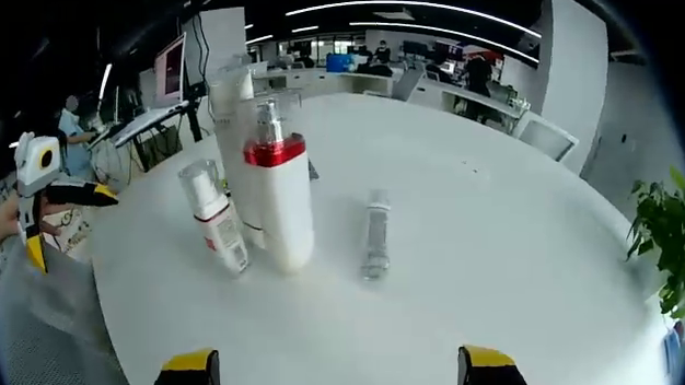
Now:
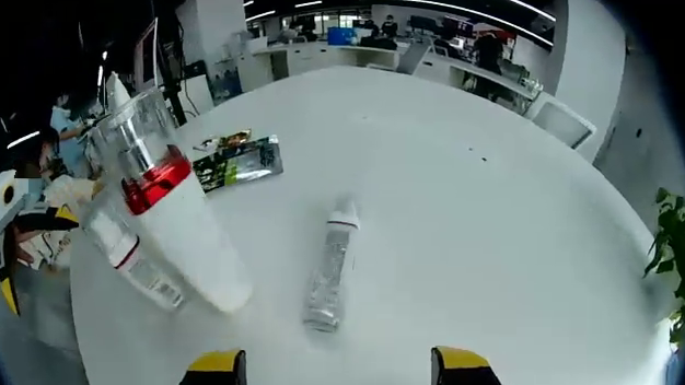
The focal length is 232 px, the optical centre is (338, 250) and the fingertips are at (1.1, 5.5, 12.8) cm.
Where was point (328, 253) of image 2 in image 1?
[374, 225]
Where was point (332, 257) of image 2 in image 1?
[377, 227]
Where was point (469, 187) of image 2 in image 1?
[467, 192]
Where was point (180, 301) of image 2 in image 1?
[245, 265]
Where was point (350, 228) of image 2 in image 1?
[386, 211]
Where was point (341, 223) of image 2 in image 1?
[379, 208]
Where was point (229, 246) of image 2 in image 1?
[311, 214]
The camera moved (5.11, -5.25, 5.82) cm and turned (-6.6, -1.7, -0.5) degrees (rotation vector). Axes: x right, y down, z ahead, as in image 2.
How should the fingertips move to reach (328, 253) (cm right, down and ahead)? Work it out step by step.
Same point in image 1: (374, 225)
Lens distortion: small
Without the rotation = (374, 225) rotated by (6.6, 1.7, 0.5) degrees = (382, 198)
Shift in y = 198 - 253 = -55 px
Pixels from centre = 198 - 250 = -52 px
Depth = (focal length * move down - pixels from centre * move ahead) / shift = (232 * (-5.25) - (-52) * 5.82) / (-55) = (-1218 - (-302.64)) / (-55) = -915.36 / (-55) = 16.6 cm
Right of the camera = (x - centre x) * depth / focal length = (328 - 338) * 16.6 / 232 = -0.7 cm
Down from the camera = (y - centre y) * depth / focal length = (253 - 250) * 16.6 / 232 = 0.2 cm
Offset = (right, down, depth) - fingertips = (-0.7, 0.2, 16.6) - (1.1, 5.5, 12.8) = (-1.8, -5.3, 3.8) cm
Between the fingers? no
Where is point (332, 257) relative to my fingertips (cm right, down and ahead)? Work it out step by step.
Same point in image 1: (377, 227)
Lens distortion: small
Without the rotation = (377, 227) rotated by (6.6, 1.7, 0.5) degrees = (385, 200)
Shift in y = 200 - 257 = -57 px
Pixels from centre = 200 - 250 = -50 px
Depth = (focal length * move down - pixels from centre * move ahead) / shift = (232 * (-5.25) - (-50) * 5.82) / (-57) = (-1218 - (-291)) / (-57) = -927 / (-57) = 16.3 cm
Right of the camera = (x - centre x) * depth / focal length = (332 - 338) * 16.3 / 232 = -0.4 cm
Down from the camera = (y - centre y) * depth / focal length = (257 - 250) * 16.3 / 232 = 0.5 cm
Offset = (right, down, depth) - fingertips = (-0.4, 0.5, 16.3) - (1.1, 5.5, 12.8) = (-1.5, -5.0, 3.5) cm
Between the fingers? no
